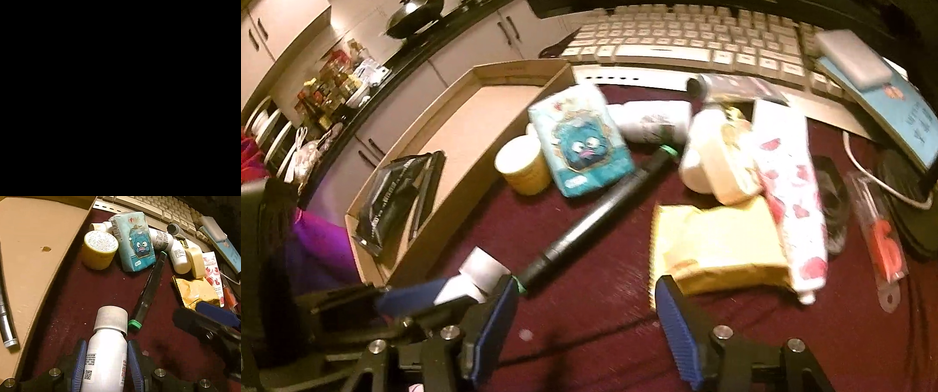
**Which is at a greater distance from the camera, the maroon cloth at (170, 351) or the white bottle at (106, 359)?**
The maroon cloth

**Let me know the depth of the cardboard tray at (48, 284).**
111 mm

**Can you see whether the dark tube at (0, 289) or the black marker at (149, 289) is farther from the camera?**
The black marker

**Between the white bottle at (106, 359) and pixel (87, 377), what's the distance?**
19 mm

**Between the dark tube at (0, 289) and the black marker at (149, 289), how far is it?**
163 mm

